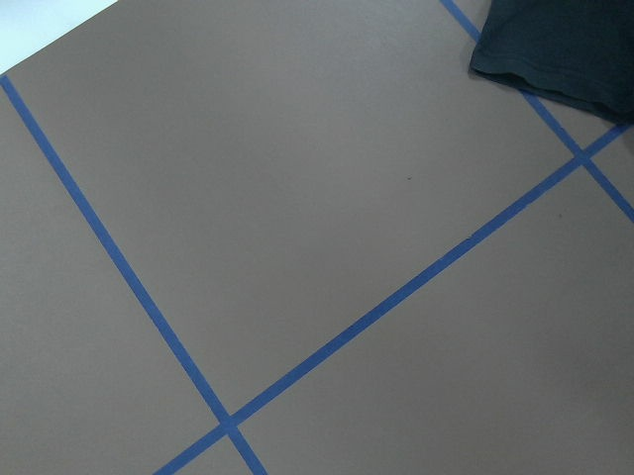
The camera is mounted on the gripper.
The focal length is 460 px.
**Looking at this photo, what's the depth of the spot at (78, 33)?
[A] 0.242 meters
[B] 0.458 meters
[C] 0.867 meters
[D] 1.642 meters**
B

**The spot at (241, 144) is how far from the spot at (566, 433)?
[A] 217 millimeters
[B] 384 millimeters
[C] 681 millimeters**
B

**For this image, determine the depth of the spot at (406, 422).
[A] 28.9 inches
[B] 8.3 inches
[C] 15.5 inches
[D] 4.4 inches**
C

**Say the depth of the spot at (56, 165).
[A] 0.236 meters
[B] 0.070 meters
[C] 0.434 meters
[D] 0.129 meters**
C

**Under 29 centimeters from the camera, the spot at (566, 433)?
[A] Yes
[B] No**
B

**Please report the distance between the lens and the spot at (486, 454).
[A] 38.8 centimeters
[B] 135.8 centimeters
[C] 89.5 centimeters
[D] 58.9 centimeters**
A

